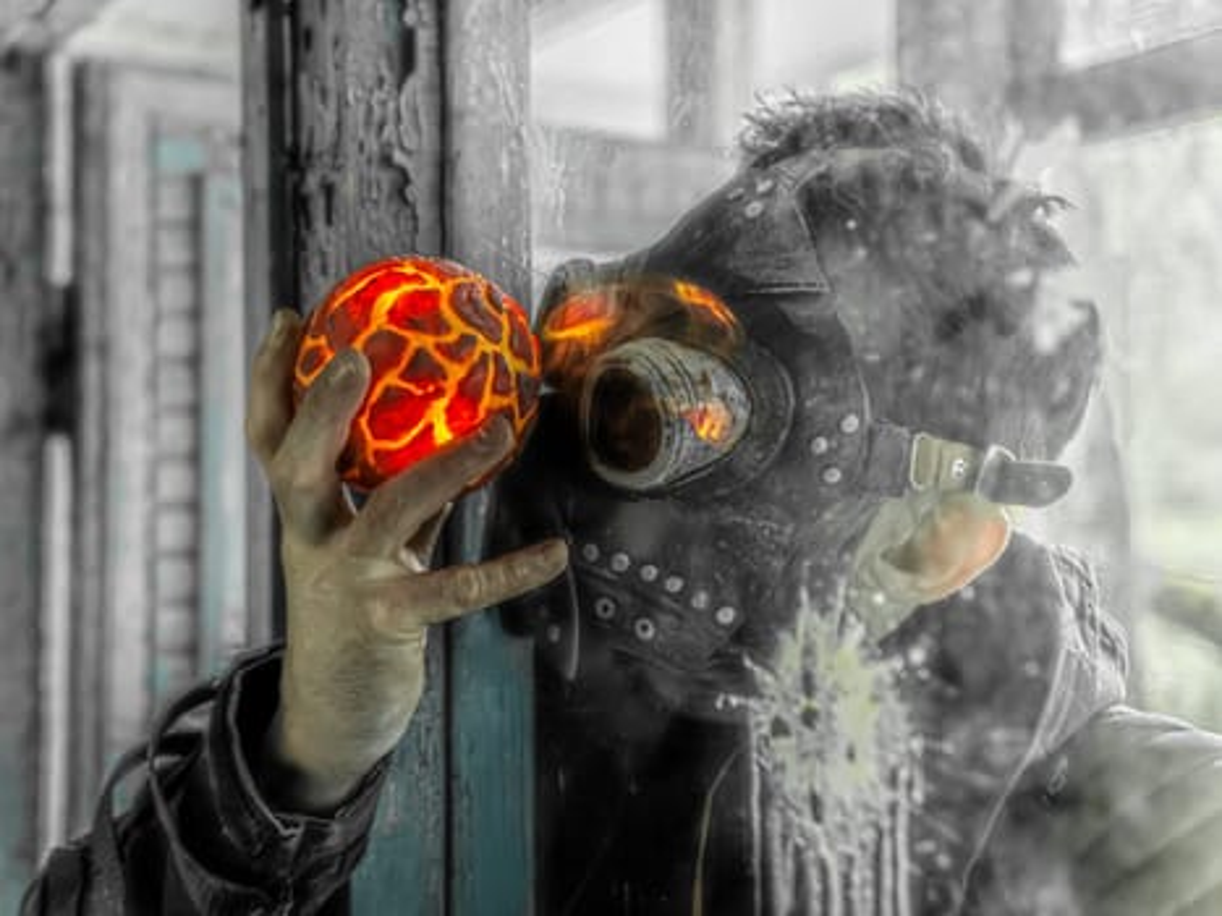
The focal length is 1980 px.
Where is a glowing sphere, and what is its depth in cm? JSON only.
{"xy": [422, 359], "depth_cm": 82.1}
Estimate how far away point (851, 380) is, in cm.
80.6
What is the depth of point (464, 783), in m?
1.000
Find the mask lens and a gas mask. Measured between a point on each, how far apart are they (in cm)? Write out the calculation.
Mask lens: pixel (660, 414), depth: about 82.0 cm
Gas mask: pixel (713, 451), depth: about 82.3 cm
Gap in the image plane: about 2.7 cm
Depth gap = 82.3 - 82.0 = 0.3 cm
Total distance = sqrt(gap in the image plane^2 + depth gap^2) = sqrt(2.7^2 + 0.3^2) = 2.7 cm
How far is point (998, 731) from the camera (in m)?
0.779
